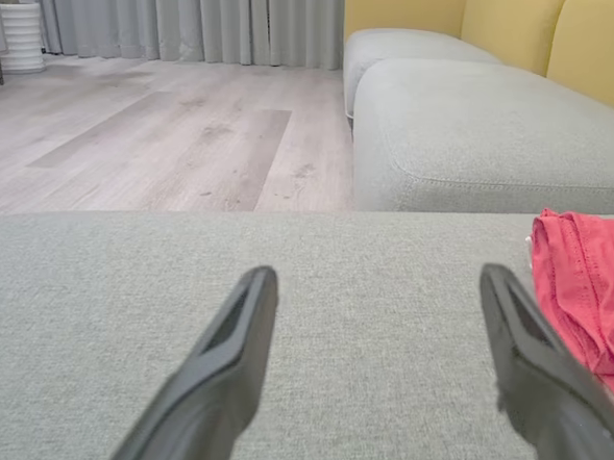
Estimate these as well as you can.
how far away is point column 71, row 323 from the camera in this shot
(A) 22.1 inches
(B) 11.6 inches
(B)
Which is the closer of the two, point column 472, row 309 or point column 94, row 247?
(A) point column 94, row 247
(B) point column 472, row 309
(B)
Find the distance between point column 439, row 333 and the camera.
(A) 20.7 inches
(B) 5.4 inches
(C) 10.6 inches
(C)
Note to self: check how much farther point column 138, row 156 is from the camera than point column 481, row 236.
(A) 54.2 inches
(B) 95.7 inches
(A)
